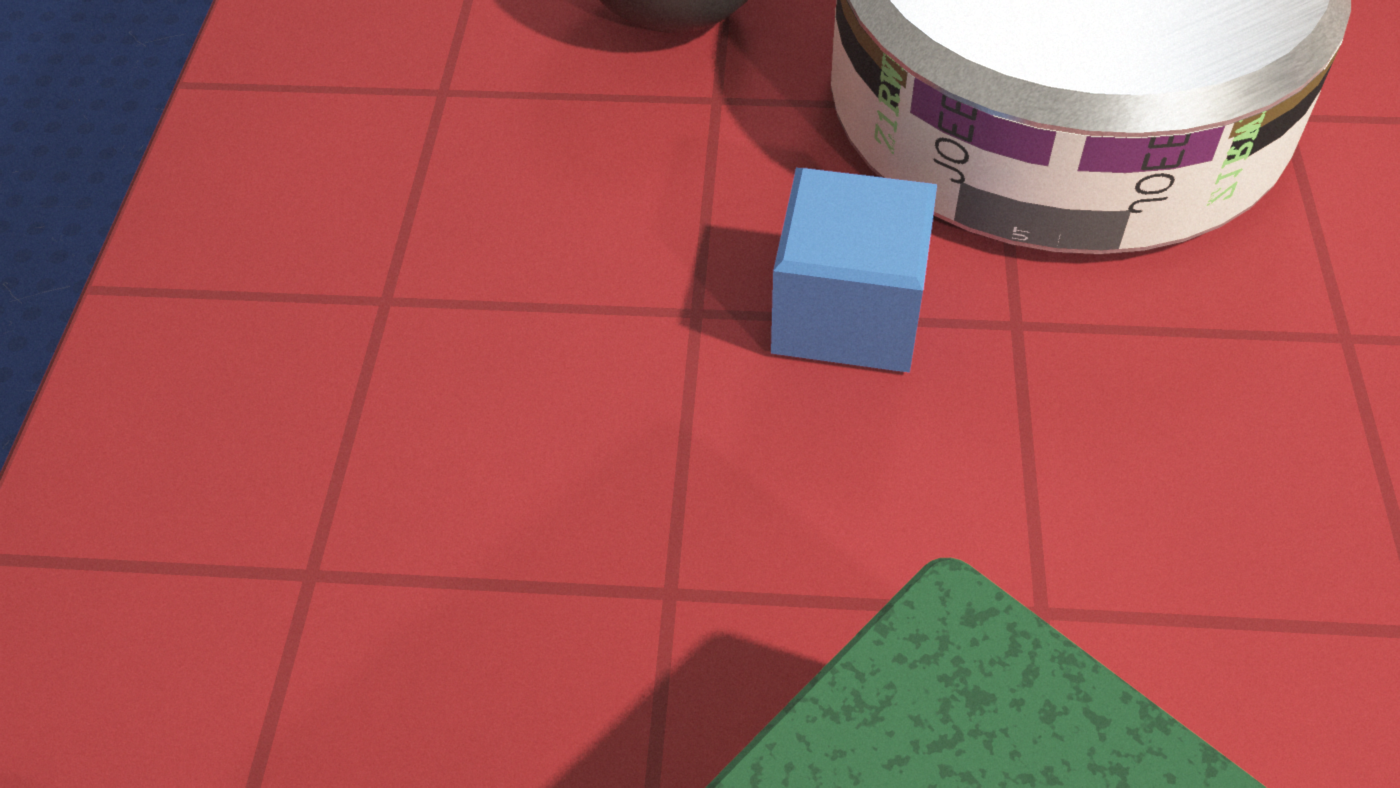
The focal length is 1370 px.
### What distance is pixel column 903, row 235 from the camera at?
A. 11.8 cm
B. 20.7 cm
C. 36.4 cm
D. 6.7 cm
B. 20.7 cm

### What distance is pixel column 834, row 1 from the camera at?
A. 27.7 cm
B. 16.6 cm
A. 27.7 cm

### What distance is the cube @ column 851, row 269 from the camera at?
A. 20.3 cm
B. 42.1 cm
A. 20.3 cm

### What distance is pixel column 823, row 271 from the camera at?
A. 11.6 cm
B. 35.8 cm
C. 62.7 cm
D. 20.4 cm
D. 20.4 cm

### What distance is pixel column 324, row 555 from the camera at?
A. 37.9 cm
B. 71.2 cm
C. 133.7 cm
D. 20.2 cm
D. 20.2 cm

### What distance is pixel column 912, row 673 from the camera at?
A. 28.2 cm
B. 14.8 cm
B. 14.8 cm

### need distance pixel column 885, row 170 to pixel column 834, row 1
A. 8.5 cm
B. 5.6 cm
B. 5.6 cm

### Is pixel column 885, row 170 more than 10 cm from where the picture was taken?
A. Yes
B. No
A. Yes

